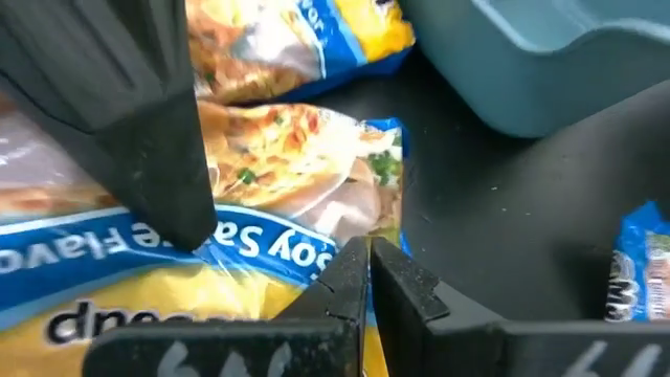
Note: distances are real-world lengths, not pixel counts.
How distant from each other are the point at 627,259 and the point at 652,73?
75 millimetres

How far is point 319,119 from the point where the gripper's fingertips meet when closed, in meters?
0.048

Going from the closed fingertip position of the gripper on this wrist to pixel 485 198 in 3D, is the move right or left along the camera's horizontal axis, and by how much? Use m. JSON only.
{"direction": "right", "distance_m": 0.058}

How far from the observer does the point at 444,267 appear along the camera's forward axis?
0.462ft

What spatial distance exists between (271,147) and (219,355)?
0.266 ft

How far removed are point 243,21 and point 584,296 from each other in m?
0.180

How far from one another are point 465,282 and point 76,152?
13.6 centimetres

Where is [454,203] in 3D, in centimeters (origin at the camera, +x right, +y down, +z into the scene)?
(5.3, 0.5, 15.3)

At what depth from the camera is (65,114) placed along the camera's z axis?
6.0 centimetres

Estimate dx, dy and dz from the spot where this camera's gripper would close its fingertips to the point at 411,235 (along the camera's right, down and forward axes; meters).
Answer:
(0.021, -0.001, 0.034)

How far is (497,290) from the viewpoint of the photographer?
0.142 meters

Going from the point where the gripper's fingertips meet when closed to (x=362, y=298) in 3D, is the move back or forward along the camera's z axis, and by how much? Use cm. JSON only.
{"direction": "back", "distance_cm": 4.2}

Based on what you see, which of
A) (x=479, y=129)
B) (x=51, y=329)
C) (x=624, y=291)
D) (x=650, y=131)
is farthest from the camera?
(x=650, y=131)

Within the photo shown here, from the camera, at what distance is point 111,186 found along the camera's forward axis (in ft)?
0.254

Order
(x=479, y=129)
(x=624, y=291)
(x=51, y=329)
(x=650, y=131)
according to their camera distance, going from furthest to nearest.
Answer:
(x=650, y=131) → (x=479, y=129) → (x=624, y=291) → (x=51, y=329)

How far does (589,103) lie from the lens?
129 millimetres

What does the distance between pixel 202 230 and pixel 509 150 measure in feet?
0.491

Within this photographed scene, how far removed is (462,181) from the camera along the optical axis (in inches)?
6.19

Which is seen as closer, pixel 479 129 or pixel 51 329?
pixel 51 329

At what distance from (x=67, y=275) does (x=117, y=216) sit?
0.018 m

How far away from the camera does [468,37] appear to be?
0.456 feet

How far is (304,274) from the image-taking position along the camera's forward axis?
0.099 metres

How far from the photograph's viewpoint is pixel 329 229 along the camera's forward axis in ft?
0.350

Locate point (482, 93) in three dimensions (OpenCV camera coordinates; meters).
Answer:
(0.065, -0.044, 0.151)

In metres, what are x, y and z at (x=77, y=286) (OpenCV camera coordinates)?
(-0.064, 0.023, 0.083)

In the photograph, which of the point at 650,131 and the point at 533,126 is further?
the point at 650,131

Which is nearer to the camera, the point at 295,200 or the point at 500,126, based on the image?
the point at 295,200
